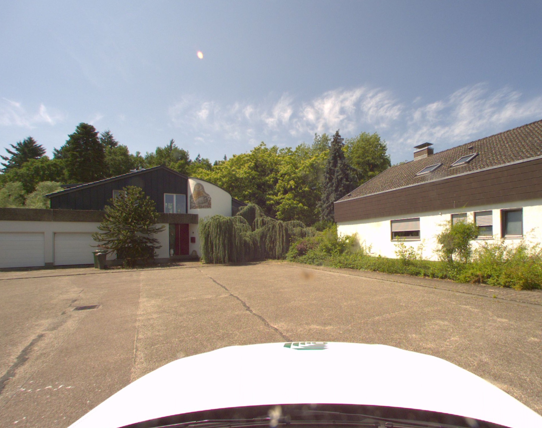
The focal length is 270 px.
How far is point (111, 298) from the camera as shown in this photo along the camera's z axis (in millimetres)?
8214

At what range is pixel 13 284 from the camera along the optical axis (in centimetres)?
1208

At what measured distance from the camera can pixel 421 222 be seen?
42.2 ft

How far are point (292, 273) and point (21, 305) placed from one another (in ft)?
28.2

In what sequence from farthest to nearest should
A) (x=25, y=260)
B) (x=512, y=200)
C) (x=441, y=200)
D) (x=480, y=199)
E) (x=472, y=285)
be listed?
(x=25, y=260), (x=441, y=200), (x=480, y=199), (x=512, y=200), (x=472, y=285)

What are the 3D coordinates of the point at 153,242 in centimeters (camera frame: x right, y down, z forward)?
(-793, 201, 1942)

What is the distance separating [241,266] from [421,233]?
10.2 m

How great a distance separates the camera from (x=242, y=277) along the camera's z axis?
11.2 meters

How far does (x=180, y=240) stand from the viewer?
22084 mm

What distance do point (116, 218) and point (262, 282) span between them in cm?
1219

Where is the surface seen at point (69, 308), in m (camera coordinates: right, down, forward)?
(-5.10, 2.42, 7.35)

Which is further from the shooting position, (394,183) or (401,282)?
(394,183)

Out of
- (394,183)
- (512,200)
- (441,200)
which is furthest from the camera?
(394,183)

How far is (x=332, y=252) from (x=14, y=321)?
12.7 meters

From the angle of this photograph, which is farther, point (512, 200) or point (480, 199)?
point (480, 199)

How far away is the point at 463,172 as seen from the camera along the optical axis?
11258 mm

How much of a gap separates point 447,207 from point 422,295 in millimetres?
7107

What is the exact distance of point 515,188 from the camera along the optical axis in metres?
9.06

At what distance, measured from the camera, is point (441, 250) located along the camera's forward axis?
863cm

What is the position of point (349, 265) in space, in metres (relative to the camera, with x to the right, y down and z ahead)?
(4.00, 2.57, 13.15)

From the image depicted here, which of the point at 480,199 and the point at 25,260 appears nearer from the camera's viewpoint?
the point at 480,199

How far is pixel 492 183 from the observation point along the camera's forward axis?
9.81 m

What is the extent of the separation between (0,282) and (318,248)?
1509 centimetres
